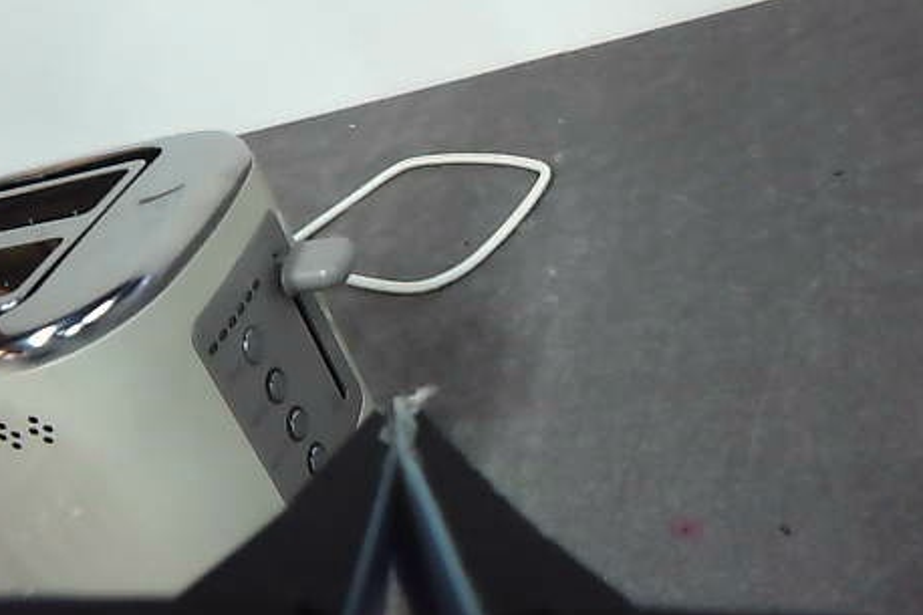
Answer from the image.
**side-to-side offset of the grey knob located at column 319, row 263 from fingertips
1) left 3.7 cm
2) right 3.7 cm**
1

**Describe the move, relative to the hand, that would put the fingertips at the toaster located at column 95, row 434.
1) left 10.6 cm, down 9.5 cm, forward 14.7 cm
2) right 10.6 cm, down 9.5 cm, forward 14.7 cm
3) right 10.6 cm, up 9.5 cm, forward 14.7 cm
4) left 10.6 cm, up 9.5 cm, forward 14.7 cm**
1

**How much lateral travel brings the tool tip in line with the button located at column 297, row 424?
1) left 4.6 cm
2) right 4.6 cm**
1

